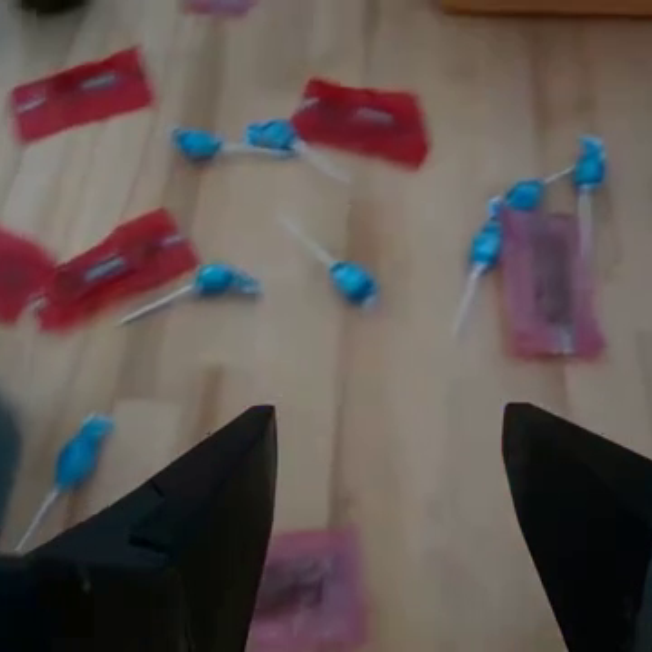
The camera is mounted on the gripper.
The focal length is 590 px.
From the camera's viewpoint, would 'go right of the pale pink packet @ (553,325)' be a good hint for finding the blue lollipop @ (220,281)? No.
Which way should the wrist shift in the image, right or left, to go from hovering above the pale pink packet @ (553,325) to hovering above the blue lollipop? Left.
